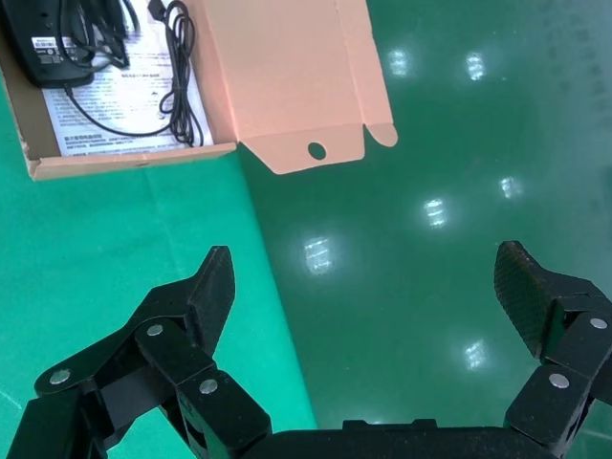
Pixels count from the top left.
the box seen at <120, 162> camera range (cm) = 38.3
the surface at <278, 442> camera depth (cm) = 6.9
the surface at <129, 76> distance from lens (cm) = 43.4
